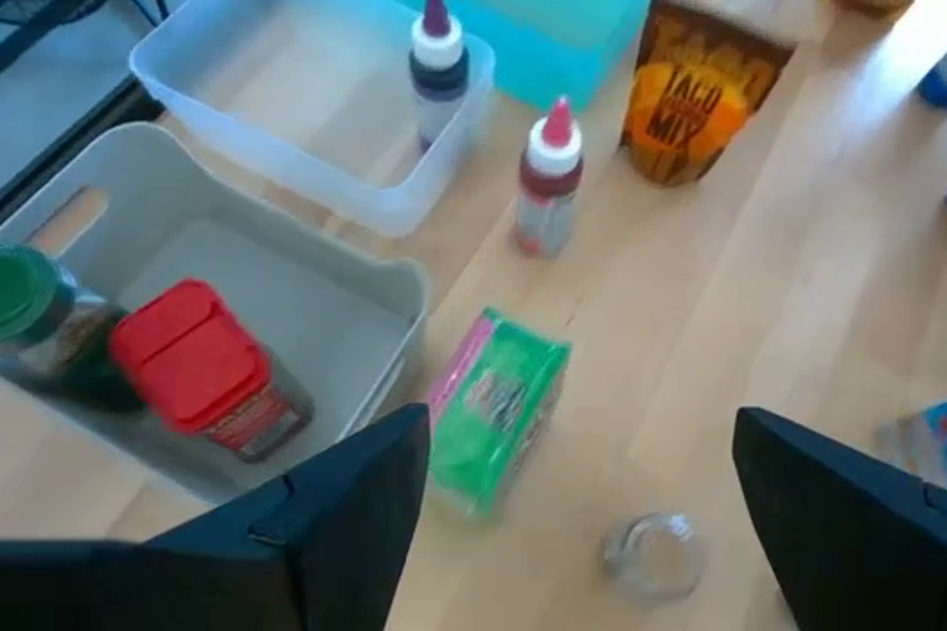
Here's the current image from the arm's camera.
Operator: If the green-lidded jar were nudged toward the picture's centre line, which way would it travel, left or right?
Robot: Right
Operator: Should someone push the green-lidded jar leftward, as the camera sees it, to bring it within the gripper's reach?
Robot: No
